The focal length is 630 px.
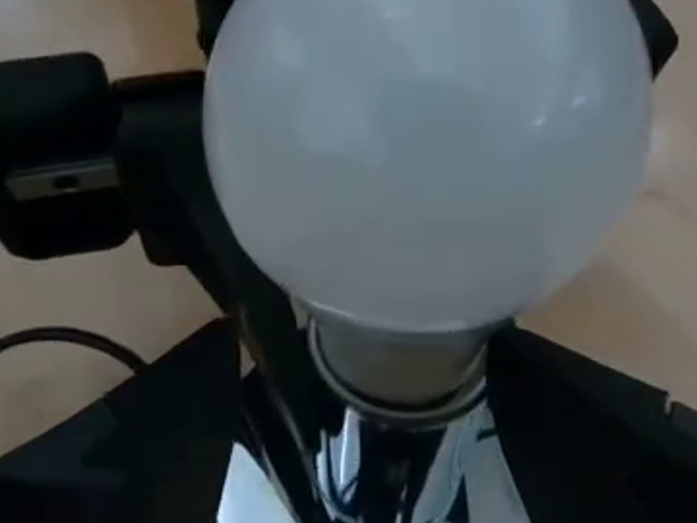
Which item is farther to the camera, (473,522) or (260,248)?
(473,522)

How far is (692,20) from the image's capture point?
351mm

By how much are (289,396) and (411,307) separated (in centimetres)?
6.5

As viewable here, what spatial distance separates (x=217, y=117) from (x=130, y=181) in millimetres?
76

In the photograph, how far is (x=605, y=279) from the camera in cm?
23.4

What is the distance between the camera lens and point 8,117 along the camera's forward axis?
0.444 feet

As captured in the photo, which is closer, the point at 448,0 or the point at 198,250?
the point at 448,0

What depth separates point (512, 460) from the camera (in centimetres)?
9.9

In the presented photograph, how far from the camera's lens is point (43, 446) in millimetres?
62

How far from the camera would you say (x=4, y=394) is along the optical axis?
0.644 feet

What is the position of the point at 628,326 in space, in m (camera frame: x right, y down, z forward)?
(0.094, 0.022, 0.221)

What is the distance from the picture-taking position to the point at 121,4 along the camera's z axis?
35.4cm

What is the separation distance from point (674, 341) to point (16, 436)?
0.21 m

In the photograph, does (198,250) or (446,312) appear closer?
(446,312)

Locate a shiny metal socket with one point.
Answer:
(355, 460)

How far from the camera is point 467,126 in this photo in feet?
0.21

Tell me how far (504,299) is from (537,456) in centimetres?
2.8

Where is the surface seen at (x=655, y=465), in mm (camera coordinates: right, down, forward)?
(30, 20, 66)
